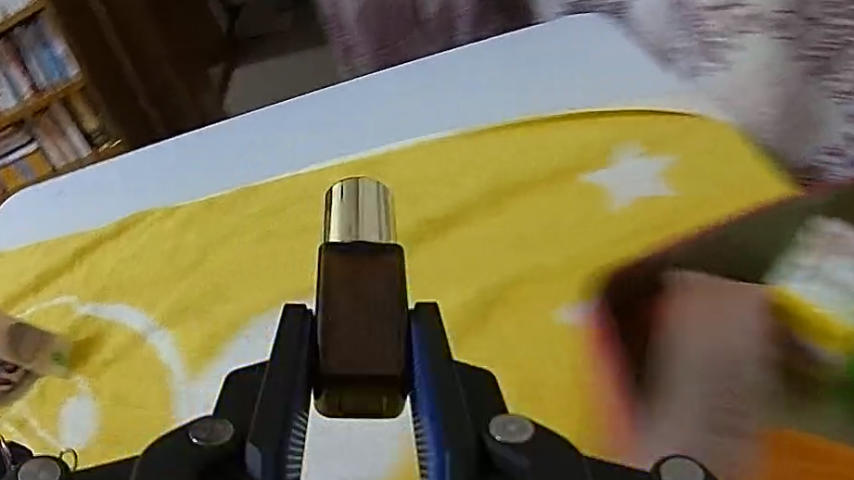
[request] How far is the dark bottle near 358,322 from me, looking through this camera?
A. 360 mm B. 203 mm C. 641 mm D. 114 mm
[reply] D
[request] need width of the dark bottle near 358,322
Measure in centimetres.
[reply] 1.9 cm
